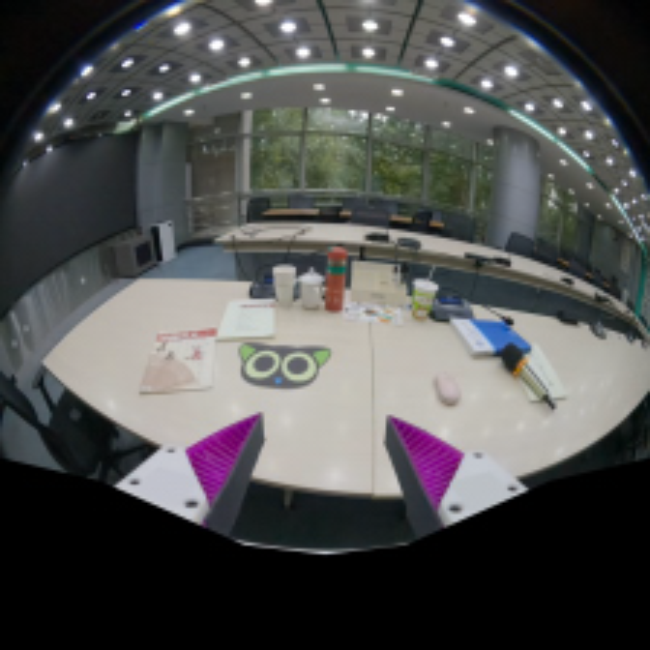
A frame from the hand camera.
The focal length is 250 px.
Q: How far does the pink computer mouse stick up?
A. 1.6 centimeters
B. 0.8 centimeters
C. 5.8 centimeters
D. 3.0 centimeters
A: D.
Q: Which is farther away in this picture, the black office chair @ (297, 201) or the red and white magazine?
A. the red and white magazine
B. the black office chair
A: B.
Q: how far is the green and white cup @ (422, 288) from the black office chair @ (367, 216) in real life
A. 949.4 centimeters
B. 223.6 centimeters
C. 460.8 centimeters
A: B.
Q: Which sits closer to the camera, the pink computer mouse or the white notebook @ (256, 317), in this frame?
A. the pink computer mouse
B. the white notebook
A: A.
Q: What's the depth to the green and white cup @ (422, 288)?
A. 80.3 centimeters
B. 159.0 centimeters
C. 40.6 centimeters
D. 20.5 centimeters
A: A.
